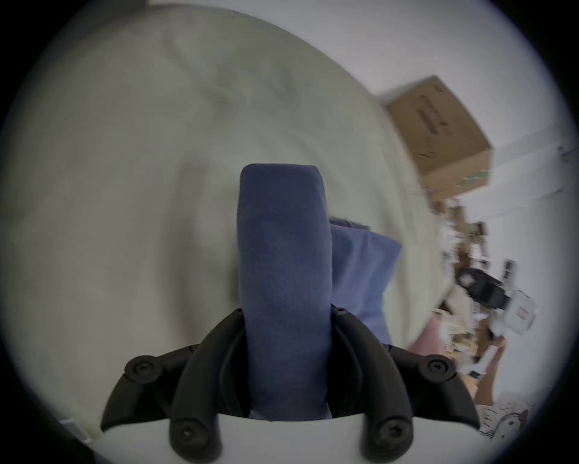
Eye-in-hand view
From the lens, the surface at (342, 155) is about 25 cm away.
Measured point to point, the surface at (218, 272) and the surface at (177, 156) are 10 cm apart.
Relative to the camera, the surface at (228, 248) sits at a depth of 12 cm.
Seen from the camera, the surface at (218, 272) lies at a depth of 12 cm.
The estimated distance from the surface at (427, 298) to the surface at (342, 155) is 48 cm.
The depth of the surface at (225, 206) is 13 cm.
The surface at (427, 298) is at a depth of 38 cm.
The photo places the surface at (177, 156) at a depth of 11 cm.
